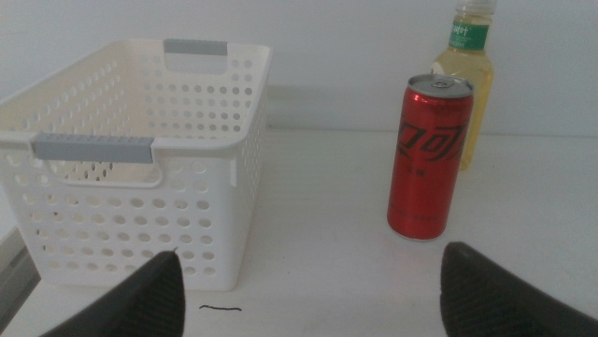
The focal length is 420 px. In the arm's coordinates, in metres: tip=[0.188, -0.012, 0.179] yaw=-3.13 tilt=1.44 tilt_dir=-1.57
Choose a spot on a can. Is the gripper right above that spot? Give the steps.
Can: pixel (432, 160)
Where the gripper would land: below the image
Offset right in the image ≈ 0.113 m
Offset up in the image ≈ 0.219 m
Image right, in the arm's axes = (cos(yaw), sin(yaw)) = (cos(-3.13), sin(-3.13)) = (-1.000, -0.012)
Image up, in the arm's axes = (-sin(yaw), cos(yaw)) = (0.012, -1.000)
Move = offset right × image right + offset up × image up = 0.113 × (-1.000, -0.012) + 0.219 × (0.012, -1.000) = (-0.110, -0.220) m
Goal = tip + move = (0.188, -0.012) + (-0.110, -0.220) = (0.078, -0.232) m
Distance to move = √((-0.110)² + (-0.220)²) = 0.246 m
Lined up (within 0.02 m)? 0.246 ≥ 0.02, so no
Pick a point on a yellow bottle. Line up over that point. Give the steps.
Yellow bottle: pixel (480, 78)
Where the gripper would land: below the image
Offset right in the image ≈ 0.198 m
Offset up in the image ≈ 0.354 m
Image right, in the arm's axes = (cos(yaw), sin(yaw)) = (cos(-3.13), sin(-3.13)) = (-1.000, -0.012)
Image up, in the arm's axes = (-sin(yaw), cos(yaw)) = (0.012, -1.000)
Move = offset right × image right + offset up × image up = 0.198 × (-1.000, -0.012) + 0.354 × (0.012, -1.000) = (-0.194, -0.356) m
Goal = tip + move = (0.188, -0.012) + (-0.194, -0.356) = (-0.006, -0.368) m
Distance to move = √((-0.194)² + (-0.356)²) = 0.405 m
Lined up already (within 0.02 m)? 0.405 ≥ 0.02, so no
